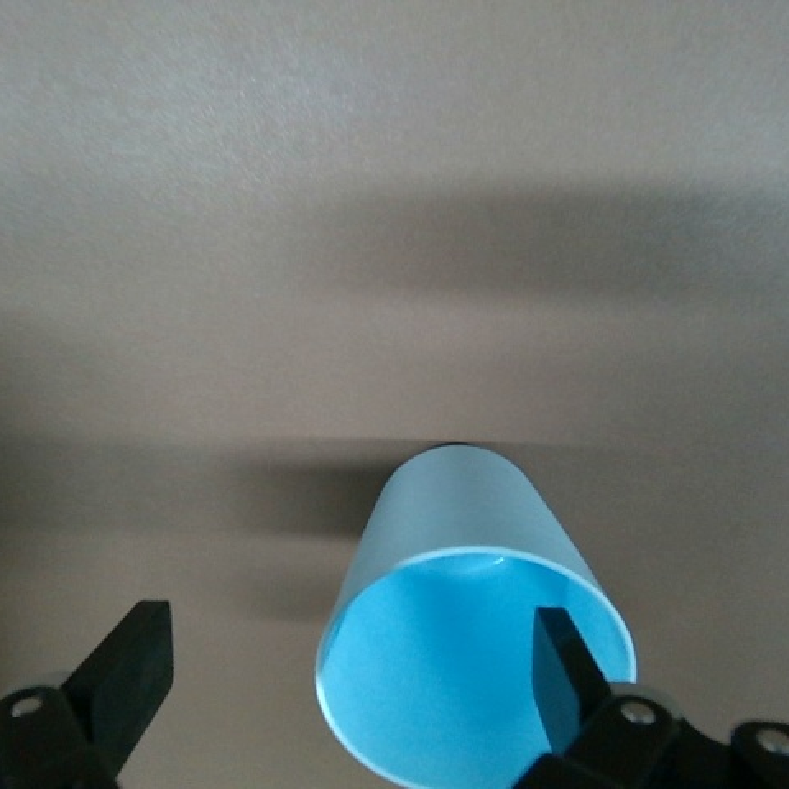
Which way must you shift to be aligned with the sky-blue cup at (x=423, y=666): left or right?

Right.

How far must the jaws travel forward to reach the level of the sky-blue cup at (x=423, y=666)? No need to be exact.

0.03 meters.

